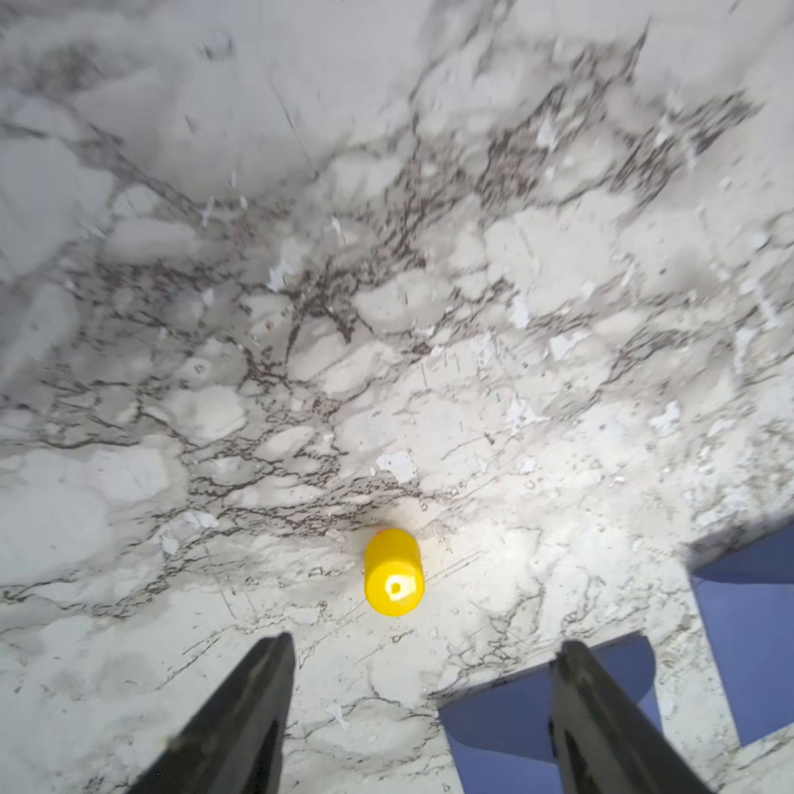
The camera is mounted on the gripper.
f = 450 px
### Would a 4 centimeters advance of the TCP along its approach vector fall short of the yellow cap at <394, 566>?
Yes

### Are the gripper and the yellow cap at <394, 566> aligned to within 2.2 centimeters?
No

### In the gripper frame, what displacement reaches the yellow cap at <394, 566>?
Left 0.9 centimeters, down 4.7 centimeters, forward 7.0 centimeters

